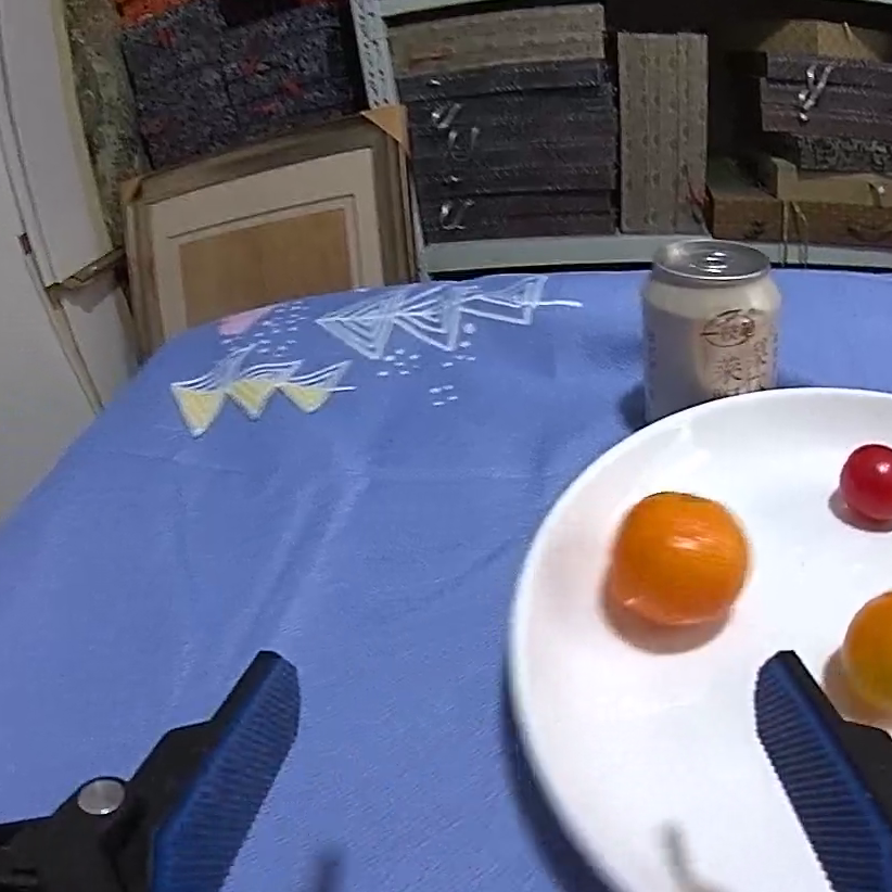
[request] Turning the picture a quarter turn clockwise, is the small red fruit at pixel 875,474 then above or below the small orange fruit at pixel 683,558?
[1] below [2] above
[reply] [1]
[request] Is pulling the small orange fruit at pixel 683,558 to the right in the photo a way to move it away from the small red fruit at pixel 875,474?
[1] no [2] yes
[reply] [1]
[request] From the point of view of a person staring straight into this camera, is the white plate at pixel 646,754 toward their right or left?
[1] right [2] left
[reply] [2]
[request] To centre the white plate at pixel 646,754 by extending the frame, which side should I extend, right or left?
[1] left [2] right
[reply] [2]
